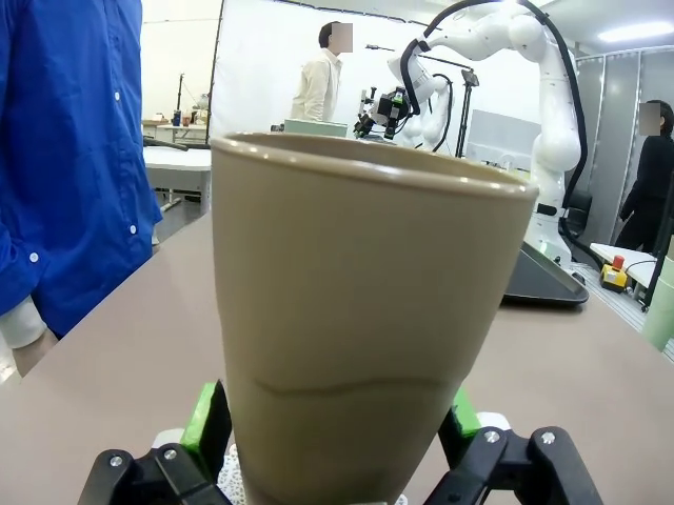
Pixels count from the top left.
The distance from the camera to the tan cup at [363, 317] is 0.2 ft.
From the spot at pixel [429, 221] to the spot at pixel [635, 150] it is 12.1 ft.
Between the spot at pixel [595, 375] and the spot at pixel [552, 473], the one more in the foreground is the spot at pixel [552, 473].
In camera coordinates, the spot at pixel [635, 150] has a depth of 8.1 ft.
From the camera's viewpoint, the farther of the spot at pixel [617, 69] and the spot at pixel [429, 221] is the spot at pixel [617, 69].
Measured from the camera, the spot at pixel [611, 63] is 8.5 ft away.
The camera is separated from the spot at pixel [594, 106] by 9.5 ft.
